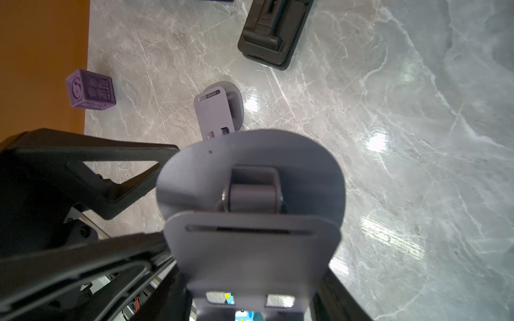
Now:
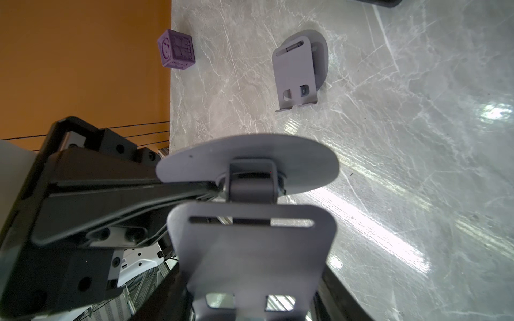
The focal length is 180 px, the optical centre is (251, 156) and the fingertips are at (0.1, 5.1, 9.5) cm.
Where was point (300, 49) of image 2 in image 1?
[218, 97]
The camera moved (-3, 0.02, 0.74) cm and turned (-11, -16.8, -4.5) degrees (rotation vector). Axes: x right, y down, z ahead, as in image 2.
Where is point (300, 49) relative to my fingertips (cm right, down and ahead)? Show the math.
In image 1: (218, 97)
Lens distortion: small
Corrected for the turn = (218, 97) rotated by (11, 16.8, 4.5) degrees = (277, 56)
Parallax in x = 277 - 300 = -23 px
Pixels from centre = 277 - 251 = 26 px
Depth = (focal length * move right - pixels from centre * move ahead) / parallax = (180 * (-3) - 26 * 0.74) / (-23) = (-540 - 19.24) / (-23) = -559.24 / (-23) = 24.3 cm
Right of the camera ~ 6.6 cm
Down from the camera ~ -13.4 cm
Offset = (right, down, depth) - fingertips = (6.6, -13.4, 24.3) - (0.1, 5.1, 9.5) = (6.5, -18.5, 14.8) cm
Between the fingers? no
